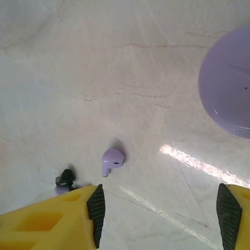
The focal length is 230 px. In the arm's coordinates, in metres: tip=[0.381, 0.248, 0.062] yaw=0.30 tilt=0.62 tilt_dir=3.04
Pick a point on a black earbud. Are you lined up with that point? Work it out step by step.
Black earbud: pixel (65, 177)
Spot straight below the gripper: (209, 151)
Gap right in the picture ≈ -0.139 m
Gap up in the picture ≈ -0.056 m
Picture right, in the arm's axes = (cos(yaw), sin(yaw)) = (cos(0.30), sin(0.30)) = (0.955, 0.296)
Picture up, in the arm's axes = (-sin(yaw), cos(yaw)) = (-0.296, 0.955)
Move = gap right × picture right + gap up × picture up = -0.139 × (0.955, 0.296) + (-0.056) × (-0.296, 0.955) = (-0.116, -0.095) m
Target = tip + move = (0.381, 0.248) + (-0.116, -0.095) = (0.265, 0.153) m
Length of the move = √((-0.116)² + (-0.095)²) = 0.150 m
Lined up (within 0.02 m)? 0.150 ≥ 0.02, so no
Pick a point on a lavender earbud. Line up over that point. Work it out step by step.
Lavender earbud: pixel (112, 161)
Spot straight below the gripper: (209, 151)
Gap right in the picture ≈ -0.071 m
Gap up in the picture ≈ -0.021 m
Picture right, in the arm's axes = (cos(yaw), sin(yaw)) = (cos(0.30), sin(0.30)) = (0.955, 0.296)
Picture up, in the arm's axes = (-sin(yaw), cos(yaw)) = (-0.296, 0.955)
Move = gap right × picture right + gap up × picture up = -0.071 × (0.955, 0.296) + (-0.021) × (-0.296, 0.955) = (-0.062, -0.041) m
Target = tip + move = (0.381, 0.248) + (-0.062, -0.041) = (0.319, 0.207) m
Length of the move = √((-0.062)² + (-0.041)²) = 0.074 m
Lined up before moving (within 0.02 m)? 0.074 ≥ 0.02, so no
